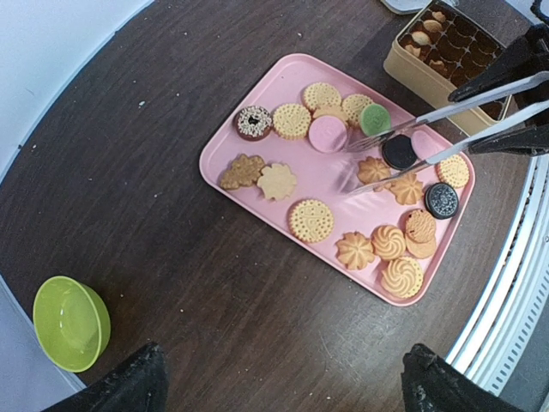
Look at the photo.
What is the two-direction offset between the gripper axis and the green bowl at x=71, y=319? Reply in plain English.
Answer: It's 10.7 inches to the left and 6.0 inches down in the gripper's frame.
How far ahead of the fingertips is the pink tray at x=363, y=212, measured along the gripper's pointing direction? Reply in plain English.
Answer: Approx. 9.2 inches.
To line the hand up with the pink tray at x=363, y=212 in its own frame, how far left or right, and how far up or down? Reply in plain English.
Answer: The sideways and vertical offset from the gripper's axis to the pink tray at x=363, y=212 is 3.5 inches to the right and 1.7 inches down.
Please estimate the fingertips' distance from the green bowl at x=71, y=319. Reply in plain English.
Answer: 13.5 inches away.
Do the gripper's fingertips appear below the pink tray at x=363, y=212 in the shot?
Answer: Yes.
